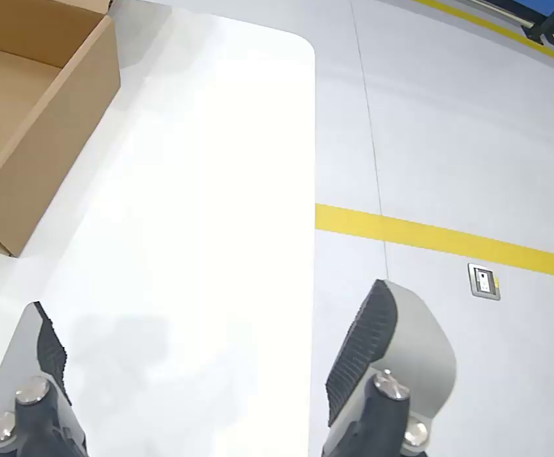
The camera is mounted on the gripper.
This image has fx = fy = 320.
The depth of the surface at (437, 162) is 125.4 cm.
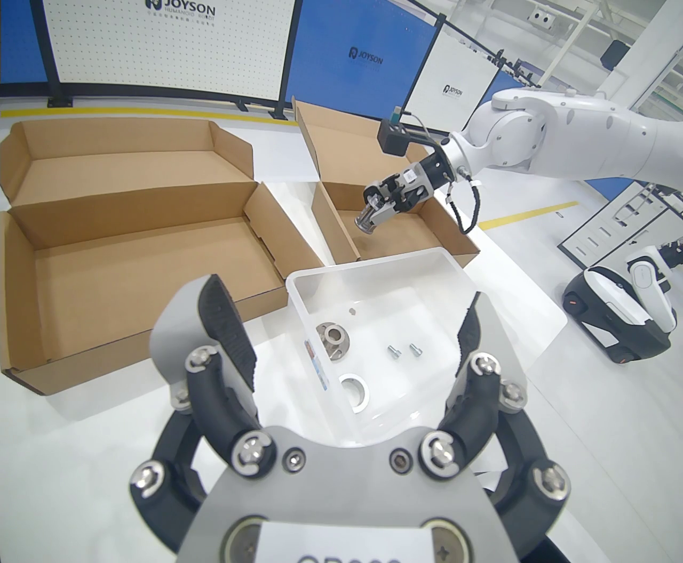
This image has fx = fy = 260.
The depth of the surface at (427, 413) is 35.8 cm.
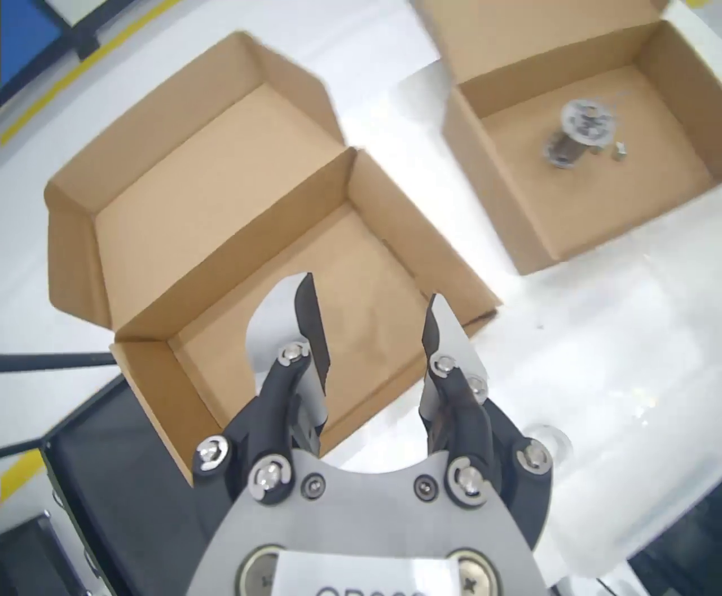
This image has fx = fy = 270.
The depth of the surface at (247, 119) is 33.3 cm.
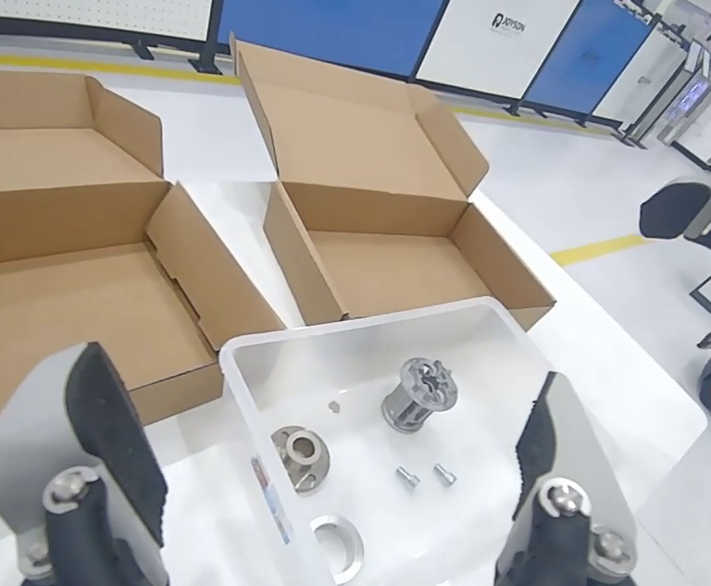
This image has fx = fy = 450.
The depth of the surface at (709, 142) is 440.0 cm.
